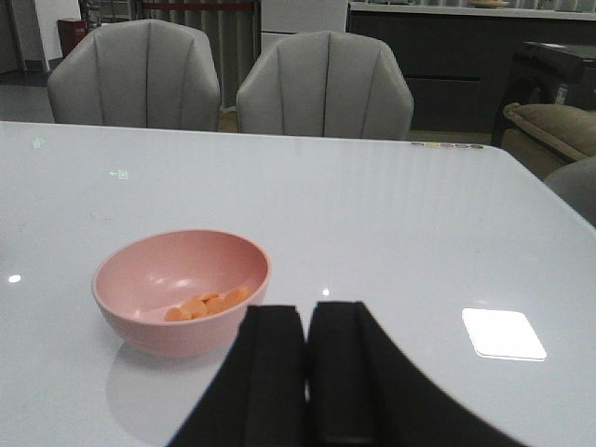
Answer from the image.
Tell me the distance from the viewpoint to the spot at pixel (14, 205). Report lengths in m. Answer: Maybe 0.585 m.
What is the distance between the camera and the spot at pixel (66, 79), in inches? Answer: Roughly 49.3 in.
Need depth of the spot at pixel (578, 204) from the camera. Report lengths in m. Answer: Roughly 0.671 m.
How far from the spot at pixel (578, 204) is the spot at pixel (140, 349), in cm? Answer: It's about 63.3 cm.
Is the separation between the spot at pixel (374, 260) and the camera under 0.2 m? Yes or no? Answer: no
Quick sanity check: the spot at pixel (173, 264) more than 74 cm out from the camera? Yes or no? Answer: no
